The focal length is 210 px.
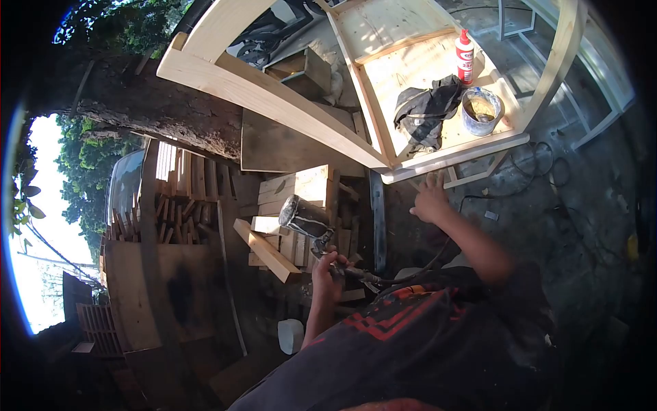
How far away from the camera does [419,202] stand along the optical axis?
1.707ft

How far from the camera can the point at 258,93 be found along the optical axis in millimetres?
222

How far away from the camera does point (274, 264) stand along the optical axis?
83.9 centimetres

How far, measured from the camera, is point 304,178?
1188 millimetres

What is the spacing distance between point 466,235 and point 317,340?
363mm

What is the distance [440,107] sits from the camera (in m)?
0.572

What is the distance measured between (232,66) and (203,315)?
1324mm

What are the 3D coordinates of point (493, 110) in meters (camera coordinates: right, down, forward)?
(0.550, -0.318, 0.500)

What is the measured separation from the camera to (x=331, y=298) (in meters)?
0.439

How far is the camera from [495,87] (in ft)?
1.635

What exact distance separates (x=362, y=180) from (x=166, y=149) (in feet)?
6.178

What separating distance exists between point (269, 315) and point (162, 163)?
5.767 ft

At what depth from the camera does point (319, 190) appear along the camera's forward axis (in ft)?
3.565

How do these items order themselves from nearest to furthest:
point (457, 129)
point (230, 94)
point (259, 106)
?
point (230, 94) < point (259, 106) < point (457, 129)

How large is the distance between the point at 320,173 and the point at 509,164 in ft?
4.129

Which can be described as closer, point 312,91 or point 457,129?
point 457,129

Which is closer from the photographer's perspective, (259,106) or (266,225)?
(259,106)

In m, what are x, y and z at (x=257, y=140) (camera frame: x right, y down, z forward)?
(-0.424, -0.367, 1.127)

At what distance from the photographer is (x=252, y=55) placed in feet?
6.956

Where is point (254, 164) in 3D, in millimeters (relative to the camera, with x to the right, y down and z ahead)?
(-407, -210, 1049)

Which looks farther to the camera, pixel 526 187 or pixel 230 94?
pixel 526 187

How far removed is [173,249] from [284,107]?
119.1cm

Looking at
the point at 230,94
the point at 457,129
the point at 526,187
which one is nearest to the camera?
the point at 230,94
